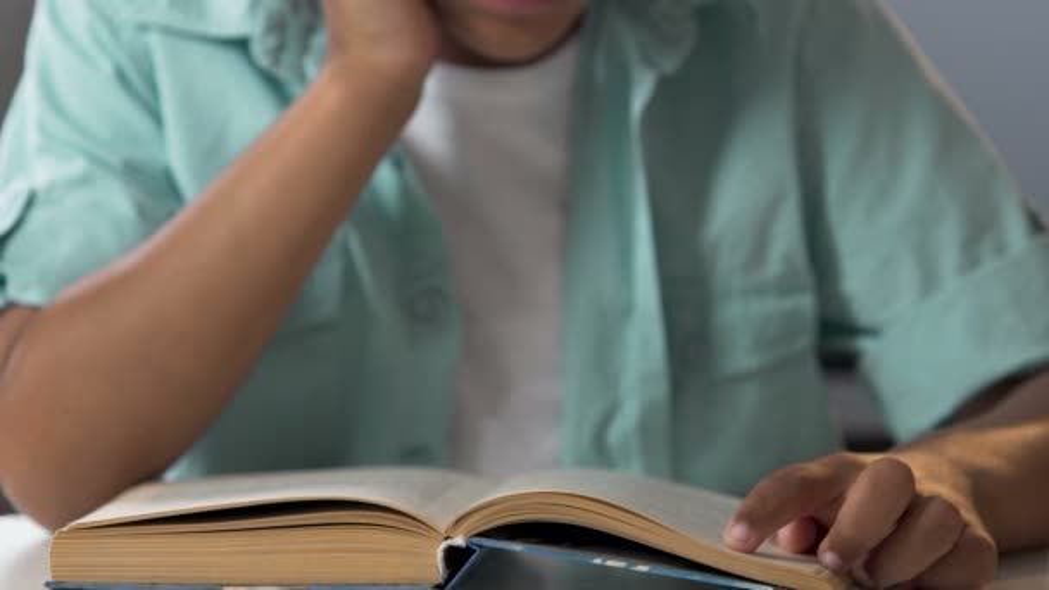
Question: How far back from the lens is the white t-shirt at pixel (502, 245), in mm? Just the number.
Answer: 1258

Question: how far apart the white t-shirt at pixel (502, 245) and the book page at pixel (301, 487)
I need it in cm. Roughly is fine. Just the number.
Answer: 33

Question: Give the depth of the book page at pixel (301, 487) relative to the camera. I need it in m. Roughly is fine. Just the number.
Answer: 0.96

